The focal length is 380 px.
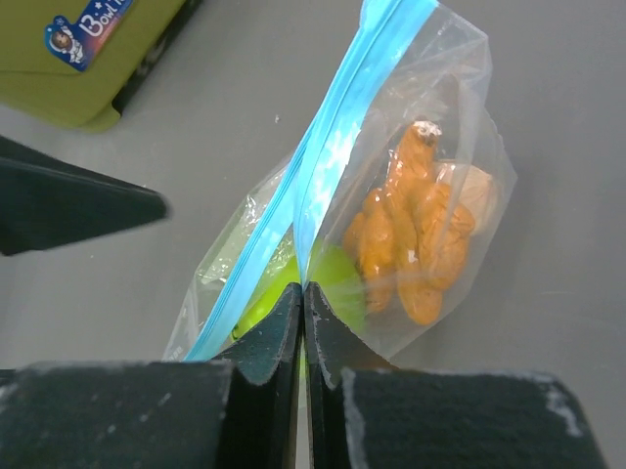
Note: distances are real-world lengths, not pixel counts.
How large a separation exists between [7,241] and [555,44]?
0.330m

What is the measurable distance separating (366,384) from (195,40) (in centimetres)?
45.3

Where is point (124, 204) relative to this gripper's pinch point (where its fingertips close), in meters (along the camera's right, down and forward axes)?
(-0.073, -0.034, 0.006)

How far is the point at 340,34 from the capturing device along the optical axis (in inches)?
12.88

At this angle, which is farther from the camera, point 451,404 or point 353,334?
point 353,334

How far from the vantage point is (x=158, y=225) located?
0.362 meters

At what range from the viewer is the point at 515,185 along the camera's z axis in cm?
24.2

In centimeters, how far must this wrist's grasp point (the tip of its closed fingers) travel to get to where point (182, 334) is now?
21.2

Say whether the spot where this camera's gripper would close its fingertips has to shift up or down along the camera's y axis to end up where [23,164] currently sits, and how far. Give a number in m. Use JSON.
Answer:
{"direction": "up", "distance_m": 0.046}

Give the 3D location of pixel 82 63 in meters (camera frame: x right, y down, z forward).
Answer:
(-0.217, -0.165, 0.356)

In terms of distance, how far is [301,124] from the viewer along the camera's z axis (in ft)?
1.053

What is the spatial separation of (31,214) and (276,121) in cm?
22.1

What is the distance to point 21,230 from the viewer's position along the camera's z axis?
0.504 ft

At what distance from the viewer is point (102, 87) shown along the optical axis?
38.4 cm

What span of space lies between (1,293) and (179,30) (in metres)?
0.365

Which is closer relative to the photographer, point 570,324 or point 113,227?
point 113,227

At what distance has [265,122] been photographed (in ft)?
1.109

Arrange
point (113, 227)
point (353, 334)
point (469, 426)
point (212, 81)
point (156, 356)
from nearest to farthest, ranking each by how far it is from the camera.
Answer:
point (469, 426)
point (353, 334)
point (113, 227)
point (156, 356)
point (212, 81)

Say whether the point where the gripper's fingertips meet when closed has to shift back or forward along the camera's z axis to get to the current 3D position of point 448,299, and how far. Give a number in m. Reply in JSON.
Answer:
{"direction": "forward", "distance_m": 0.091}

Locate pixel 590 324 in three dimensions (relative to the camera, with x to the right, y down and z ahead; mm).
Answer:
(153, 48, 209)

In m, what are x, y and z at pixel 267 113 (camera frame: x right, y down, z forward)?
(-0.040, -0.110, 0.340)

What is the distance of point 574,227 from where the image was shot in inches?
8.78

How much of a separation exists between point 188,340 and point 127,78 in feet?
0.921

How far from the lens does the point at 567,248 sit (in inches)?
8.75

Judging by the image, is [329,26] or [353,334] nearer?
[353,334]

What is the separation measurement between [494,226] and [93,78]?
1.265 ft

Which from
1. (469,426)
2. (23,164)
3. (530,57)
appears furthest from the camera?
(530,57)
